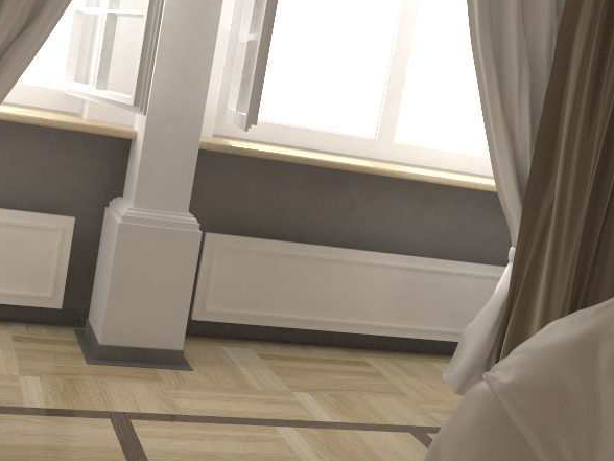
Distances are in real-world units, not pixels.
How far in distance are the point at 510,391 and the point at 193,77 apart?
7.54ft

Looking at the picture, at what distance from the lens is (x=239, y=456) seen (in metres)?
2.65

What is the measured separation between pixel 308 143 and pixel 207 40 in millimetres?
854

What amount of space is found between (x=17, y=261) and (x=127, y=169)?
1.73 feet

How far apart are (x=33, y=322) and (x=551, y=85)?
2.08 meters

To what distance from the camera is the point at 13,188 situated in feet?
11.1

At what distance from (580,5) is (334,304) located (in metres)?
1.50

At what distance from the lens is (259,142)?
3828mm

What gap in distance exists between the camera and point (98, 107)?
344cm

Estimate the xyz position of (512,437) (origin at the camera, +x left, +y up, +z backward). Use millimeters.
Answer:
(-229, -231, -1060)

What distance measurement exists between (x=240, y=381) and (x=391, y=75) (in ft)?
4.90

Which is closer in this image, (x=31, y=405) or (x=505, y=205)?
(x=31, y=405)

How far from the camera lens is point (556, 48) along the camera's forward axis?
3186 millimetres

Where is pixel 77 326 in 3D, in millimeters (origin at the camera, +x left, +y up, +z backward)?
(885, -371, -3553)

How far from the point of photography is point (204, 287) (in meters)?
3.62

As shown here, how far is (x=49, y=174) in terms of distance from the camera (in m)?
3.43

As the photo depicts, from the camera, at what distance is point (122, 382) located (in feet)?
10.0

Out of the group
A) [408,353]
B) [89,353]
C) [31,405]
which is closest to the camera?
[31,405]

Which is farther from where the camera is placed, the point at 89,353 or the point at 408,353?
the point at 408,353

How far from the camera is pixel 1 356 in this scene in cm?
307

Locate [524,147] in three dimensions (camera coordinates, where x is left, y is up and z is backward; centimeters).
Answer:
(-76, 29, -329)

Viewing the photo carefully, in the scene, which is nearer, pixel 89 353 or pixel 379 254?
pixel 89 353

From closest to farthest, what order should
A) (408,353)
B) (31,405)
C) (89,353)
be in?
1. (31,405)
2. (89,353)
3. (408,353)
